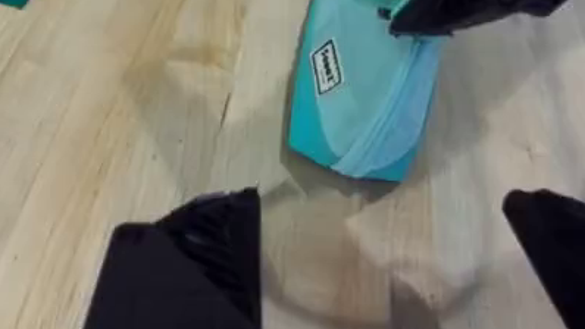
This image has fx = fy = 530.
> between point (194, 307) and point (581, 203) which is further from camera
Point (581, 203).
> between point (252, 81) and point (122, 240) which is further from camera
Point (252, 81).
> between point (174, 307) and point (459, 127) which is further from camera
Point (459, 127).
